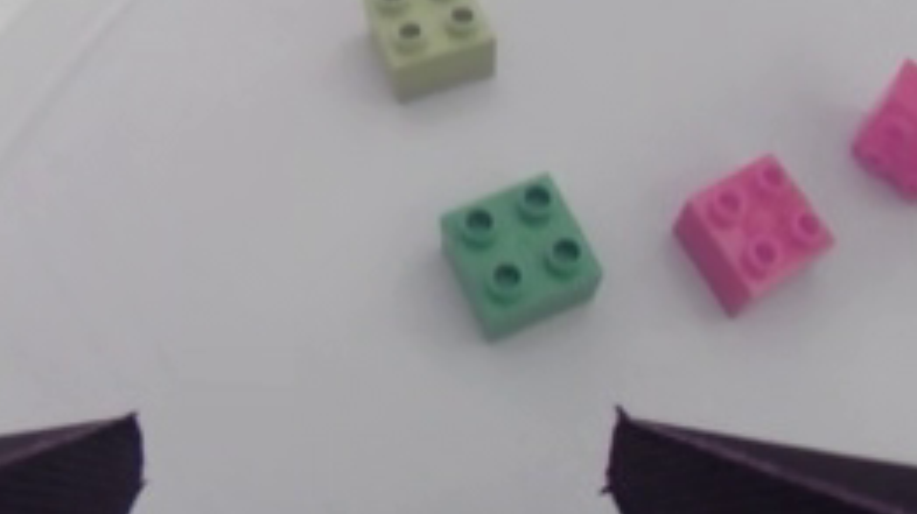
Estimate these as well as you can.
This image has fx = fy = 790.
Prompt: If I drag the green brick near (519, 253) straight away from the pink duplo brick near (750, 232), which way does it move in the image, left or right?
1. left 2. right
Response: 1

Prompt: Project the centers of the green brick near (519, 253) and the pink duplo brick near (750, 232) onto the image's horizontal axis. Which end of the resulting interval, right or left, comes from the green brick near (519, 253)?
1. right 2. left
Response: 2

